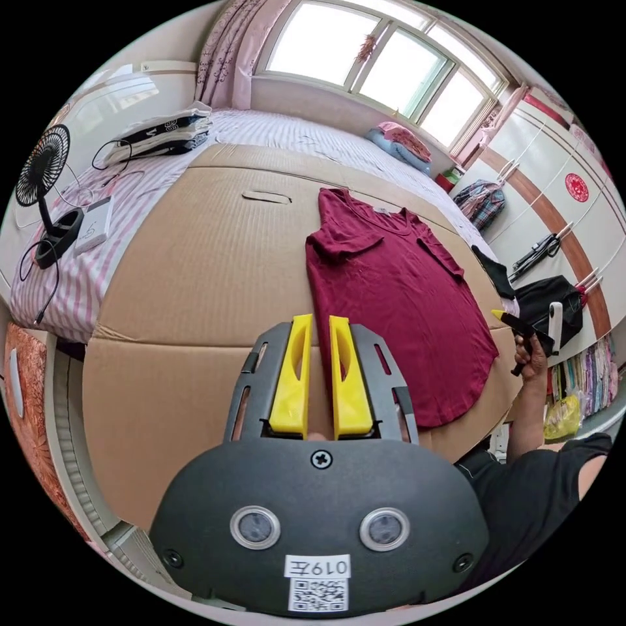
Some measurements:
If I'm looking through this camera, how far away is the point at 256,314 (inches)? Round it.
11 in, roughly.

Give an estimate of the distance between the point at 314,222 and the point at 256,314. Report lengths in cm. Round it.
Just about 31 cm.

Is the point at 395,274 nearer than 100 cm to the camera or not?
yes

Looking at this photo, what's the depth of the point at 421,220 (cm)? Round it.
The depth is 75 cm.

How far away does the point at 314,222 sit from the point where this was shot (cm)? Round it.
Looks like 45 cm.

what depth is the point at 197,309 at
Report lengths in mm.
260 mm.

